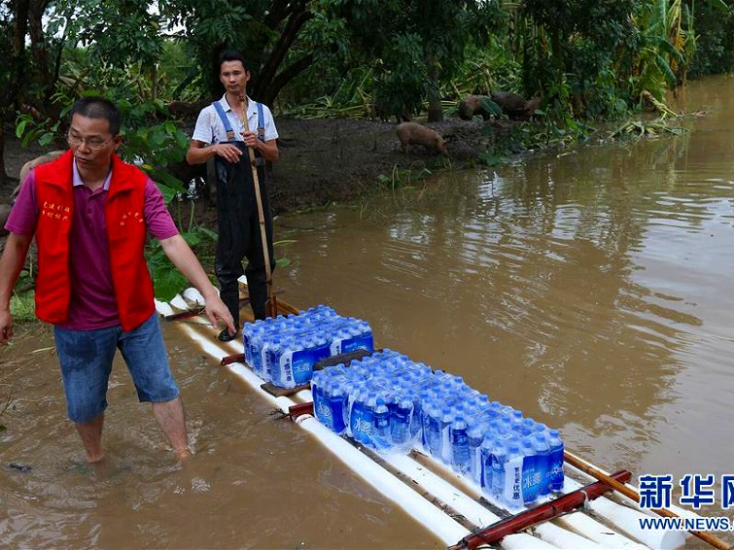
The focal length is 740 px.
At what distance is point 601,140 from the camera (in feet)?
50.4

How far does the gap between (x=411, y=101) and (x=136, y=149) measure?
461 cm

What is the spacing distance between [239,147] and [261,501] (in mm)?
2659

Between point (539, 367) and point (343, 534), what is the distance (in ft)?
6.91

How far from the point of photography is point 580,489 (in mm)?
3448

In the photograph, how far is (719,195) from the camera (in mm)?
9509

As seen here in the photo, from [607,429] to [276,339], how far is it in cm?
211

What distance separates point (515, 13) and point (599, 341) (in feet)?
42.2

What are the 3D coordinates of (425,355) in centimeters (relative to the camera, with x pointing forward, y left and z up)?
(535, -42, -58)

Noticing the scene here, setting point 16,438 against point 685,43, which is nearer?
point 16,438

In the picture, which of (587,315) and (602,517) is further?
(587,315)

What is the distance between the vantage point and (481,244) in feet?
26.4

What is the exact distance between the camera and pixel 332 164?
12.6 metres

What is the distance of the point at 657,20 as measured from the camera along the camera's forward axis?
1896cm

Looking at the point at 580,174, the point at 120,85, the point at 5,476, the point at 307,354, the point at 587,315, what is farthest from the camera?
the point at 580,174

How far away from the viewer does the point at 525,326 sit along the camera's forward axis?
18.7ft

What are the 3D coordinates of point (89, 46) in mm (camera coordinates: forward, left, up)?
(7658, 2847, 2352)

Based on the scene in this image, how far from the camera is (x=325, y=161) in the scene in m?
12.9

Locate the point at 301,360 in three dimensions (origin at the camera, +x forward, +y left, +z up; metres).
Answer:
(4.79, 0.42, -0.55)

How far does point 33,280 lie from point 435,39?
5564 millimetres

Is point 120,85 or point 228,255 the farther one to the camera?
point 120,85

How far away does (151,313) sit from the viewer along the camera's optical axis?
3658 mm

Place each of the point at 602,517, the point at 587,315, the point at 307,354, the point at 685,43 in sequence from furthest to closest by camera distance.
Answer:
the point at 685,43, the point at 587,315, the point at 307,354, the point at 602,517
